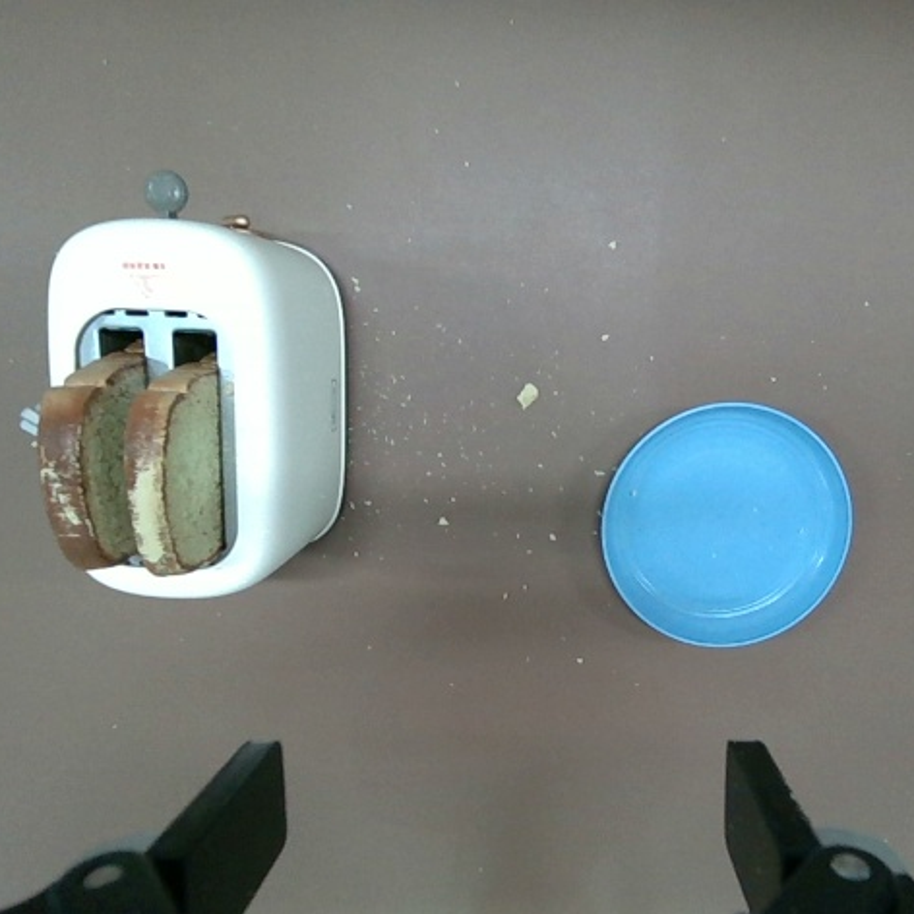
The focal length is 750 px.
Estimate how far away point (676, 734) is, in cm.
64.7
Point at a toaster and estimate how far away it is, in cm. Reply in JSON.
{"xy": [227, 291], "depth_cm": 41.9}
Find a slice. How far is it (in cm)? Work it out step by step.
Location: (80, 436)
Endpoints: (81, 568), (95, 361)
Size in pixels = √((95 - 81)² + (568 - 361)²) = 207 px
Physical size ≈ 11.0 cm
Distance = focal length × physical size / size in pixels = 750 × 11.0 / 207 = 39.9 cm
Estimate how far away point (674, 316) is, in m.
0.583
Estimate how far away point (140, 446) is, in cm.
36.1
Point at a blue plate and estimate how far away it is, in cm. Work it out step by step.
Location: (727, 527)
Endpoints: (603, 524), (851, 524)
Size in pixels = 851 - 603 = 248 px
Physical size ≈ 19.8 cm
Distance = focal length × physical size / size in pixels = 750 × 19.8 / 248 = 59.9 cm
